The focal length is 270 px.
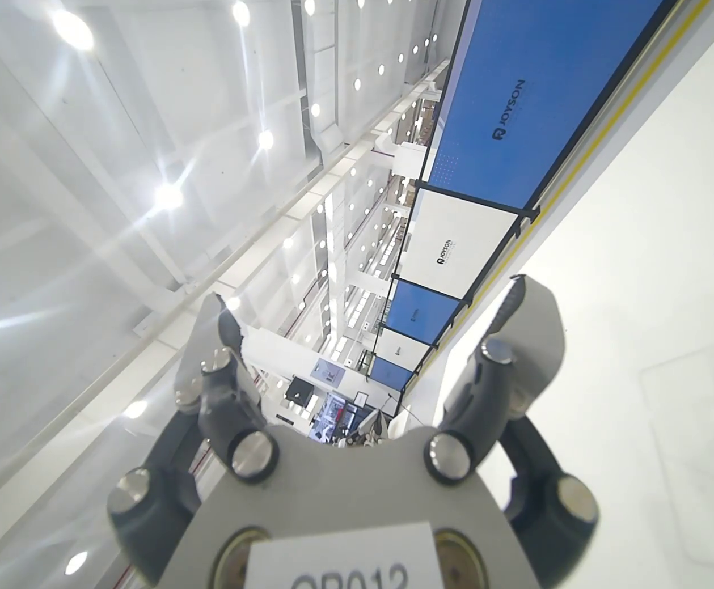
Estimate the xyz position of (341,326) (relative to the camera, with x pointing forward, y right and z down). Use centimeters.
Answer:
(686.3, -34.1, 80.7)

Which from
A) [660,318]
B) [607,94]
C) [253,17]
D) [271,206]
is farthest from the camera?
[271,206]

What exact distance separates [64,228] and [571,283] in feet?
13.905

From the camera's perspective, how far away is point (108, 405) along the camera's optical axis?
11.736 feet

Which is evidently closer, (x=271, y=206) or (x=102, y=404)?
(x=102, y=404)

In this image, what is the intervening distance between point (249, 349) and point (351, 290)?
2936 mm

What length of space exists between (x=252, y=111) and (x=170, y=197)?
76.56 inches

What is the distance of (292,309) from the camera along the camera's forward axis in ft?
21.577

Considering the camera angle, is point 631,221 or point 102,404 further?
point 102,404

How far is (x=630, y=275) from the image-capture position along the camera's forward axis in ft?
0.822

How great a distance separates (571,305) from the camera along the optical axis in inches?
12.84

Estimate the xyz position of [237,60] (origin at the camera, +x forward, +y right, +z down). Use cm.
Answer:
(353.7, -172.8, -344.1)

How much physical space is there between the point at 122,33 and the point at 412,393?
6.100m

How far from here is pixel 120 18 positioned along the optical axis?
2440 millimetres

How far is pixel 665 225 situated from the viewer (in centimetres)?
22.8

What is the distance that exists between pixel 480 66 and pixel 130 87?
143.31 inches

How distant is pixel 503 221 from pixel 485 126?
86.4cm

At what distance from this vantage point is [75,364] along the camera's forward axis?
11.142 feet

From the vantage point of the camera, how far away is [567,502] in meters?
0.064

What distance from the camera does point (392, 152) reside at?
6630mm

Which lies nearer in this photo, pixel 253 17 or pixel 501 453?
pixel 501 453

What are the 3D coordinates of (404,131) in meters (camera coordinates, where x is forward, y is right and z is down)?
(7.140, 1.423, -4.788)

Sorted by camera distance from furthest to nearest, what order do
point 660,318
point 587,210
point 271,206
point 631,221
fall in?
1. point 271,206
2. point 587,210
3. point 631,221
4. point 660,318
